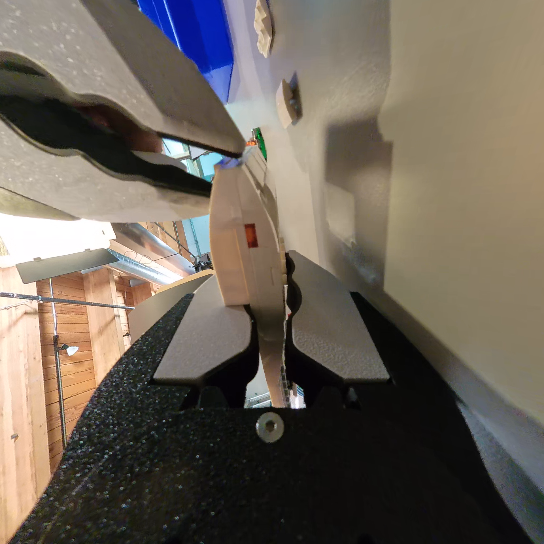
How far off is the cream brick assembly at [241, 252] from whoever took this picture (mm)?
approximately 75 mm
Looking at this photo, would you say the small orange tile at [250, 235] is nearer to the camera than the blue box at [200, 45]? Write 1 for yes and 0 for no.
1
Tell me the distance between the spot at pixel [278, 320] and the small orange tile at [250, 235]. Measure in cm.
approximately 3.8 cm
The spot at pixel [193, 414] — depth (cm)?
approximately 5.2 cm
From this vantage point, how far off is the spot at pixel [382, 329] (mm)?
approximately 78 mm
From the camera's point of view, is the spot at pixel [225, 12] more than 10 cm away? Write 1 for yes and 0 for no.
1
